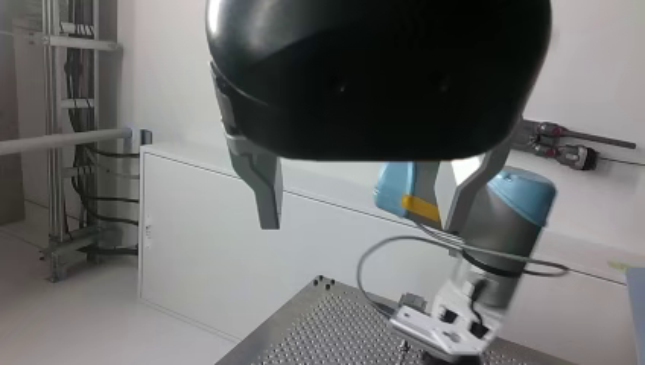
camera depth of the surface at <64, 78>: 207 cm.
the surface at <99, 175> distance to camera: 232 cm.
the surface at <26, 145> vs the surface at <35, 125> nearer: The surface at <26, 145>.
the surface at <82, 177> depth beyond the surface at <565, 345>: 92 cm.
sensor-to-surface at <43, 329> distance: 181 cm.
